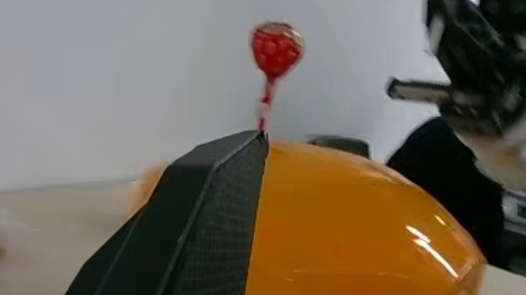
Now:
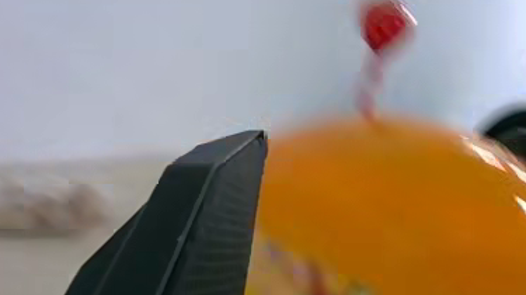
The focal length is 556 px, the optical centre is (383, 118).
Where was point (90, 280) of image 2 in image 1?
on the gripper
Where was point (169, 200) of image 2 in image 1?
on the gripper
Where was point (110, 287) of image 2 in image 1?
on the gripper
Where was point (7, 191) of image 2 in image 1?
out of view
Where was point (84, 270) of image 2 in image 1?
on the gripper
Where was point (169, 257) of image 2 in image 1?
on the gripper
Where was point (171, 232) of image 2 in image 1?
on the gripper
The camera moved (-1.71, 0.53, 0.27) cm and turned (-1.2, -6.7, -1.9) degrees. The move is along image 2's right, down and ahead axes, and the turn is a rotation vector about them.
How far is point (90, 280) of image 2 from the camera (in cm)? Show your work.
Match in image 1: it moves with the camera, so can't triangulate
Depth by eye ≈ 6.1 cm
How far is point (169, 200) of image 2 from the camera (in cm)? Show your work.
Match in image 1: it moves with the camera, so can't triangulate
Depth by eye ≈ 7.0 cm
